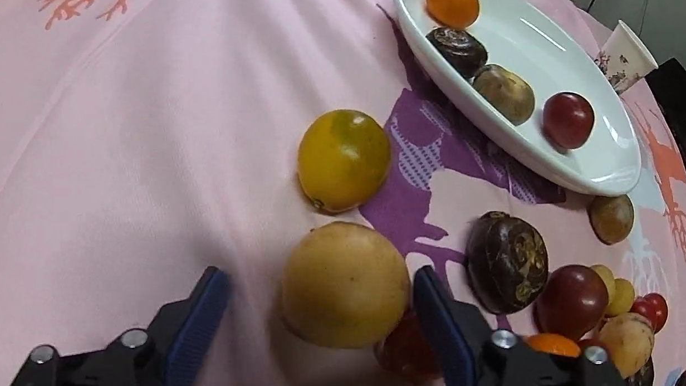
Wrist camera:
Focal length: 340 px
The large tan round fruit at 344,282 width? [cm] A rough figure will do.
~4 cm
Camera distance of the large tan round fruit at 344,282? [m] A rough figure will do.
~0.10 m
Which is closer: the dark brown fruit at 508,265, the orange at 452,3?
the dark brown fruit
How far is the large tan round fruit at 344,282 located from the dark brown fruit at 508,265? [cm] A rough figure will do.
~7 cm
